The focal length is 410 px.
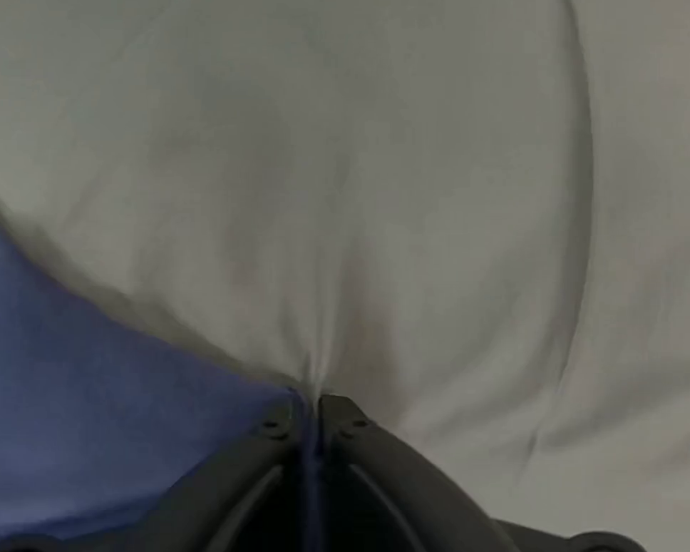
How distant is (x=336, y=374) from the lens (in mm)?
109

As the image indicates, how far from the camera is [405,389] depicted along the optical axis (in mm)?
109

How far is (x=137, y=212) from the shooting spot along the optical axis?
0.392 feet

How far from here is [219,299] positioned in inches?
4.45

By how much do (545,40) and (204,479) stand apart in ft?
0.718

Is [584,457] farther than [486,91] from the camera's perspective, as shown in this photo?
No

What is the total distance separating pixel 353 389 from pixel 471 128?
100 mm

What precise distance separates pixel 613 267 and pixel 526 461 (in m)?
0.072

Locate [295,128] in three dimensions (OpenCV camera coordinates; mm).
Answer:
(-17, -51, 133)

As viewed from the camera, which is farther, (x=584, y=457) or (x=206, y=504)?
(x=584, y=457)

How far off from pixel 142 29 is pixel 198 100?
62 millimetres

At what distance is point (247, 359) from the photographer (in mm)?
109

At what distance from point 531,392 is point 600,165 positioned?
0.094 m

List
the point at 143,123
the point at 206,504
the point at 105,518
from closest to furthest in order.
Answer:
1. the point at 206,504
2. the point at 105,518
3. the point at 143,123

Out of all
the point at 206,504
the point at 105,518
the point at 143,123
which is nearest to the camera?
the point at 206,504

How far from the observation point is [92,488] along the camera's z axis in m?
0.099

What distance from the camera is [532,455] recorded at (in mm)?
104

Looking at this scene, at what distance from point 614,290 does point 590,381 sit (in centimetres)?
3.3

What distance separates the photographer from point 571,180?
5.27 inches

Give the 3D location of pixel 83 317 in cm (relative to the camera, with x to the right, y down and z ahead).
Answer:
(-8.3, 1.5, 11.1)

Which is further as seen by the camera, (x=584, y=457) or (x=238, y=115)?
(x=238, y=115)

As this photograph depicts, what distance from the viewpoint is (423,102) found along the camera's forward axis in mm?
140

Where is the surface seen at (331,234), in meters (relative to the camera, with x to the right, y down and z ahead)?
(-0.004, -0.013, 0.121)
